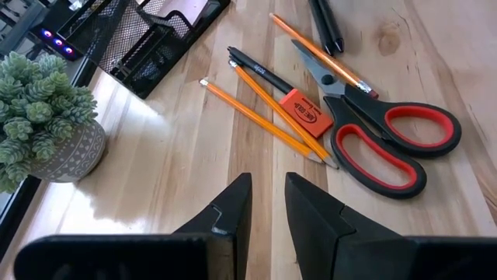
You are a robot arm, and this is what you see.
The orange eraser located at (314, 120) width?
-> 0.8 in
Give an estimate of the overall length of the orange eraser located at (314, 120).
A. 0.6 in B. 1.8 in C. 1.1 in D. 3.2 in
-> B
Looking at this photo, what's the depth of the scissors located at (345, 99)?
A. 4.0 in B. 17.1 in C. 8.2 in
-> C
What is the distance between the camera and the orange eraser located at (314, 120)?
A. 4.2 in B. 8.4 in C. 5.9 in D. 11.8 in
-> B
I want to know how far the organizer located at (135, 42) is from the camera.
A. 23.1 in B. 14.6 in
-> B
